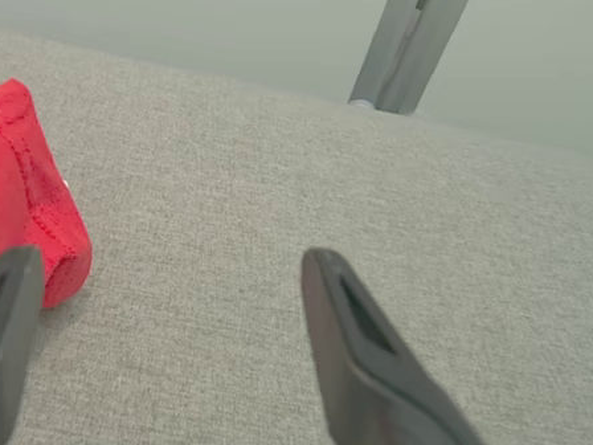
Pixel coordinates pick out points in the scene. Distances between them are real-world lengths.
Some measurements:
pixel (240, 329) → pixel (174, 252) length - 0.05 m
pixel (277, 180) camera range - 0.33 m
true distance pixel (581, 435) to pixel (277, 180) - 0.17 m
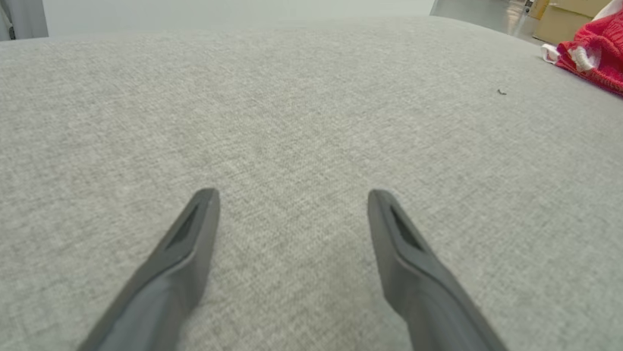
pixel (95, 170) → pixel (134, 140) length - 0.02 m
pixel (134, 140) camera range - 0.13 m
true distance pixel (335, 36) to pixel (330, 264) - 0.21 m
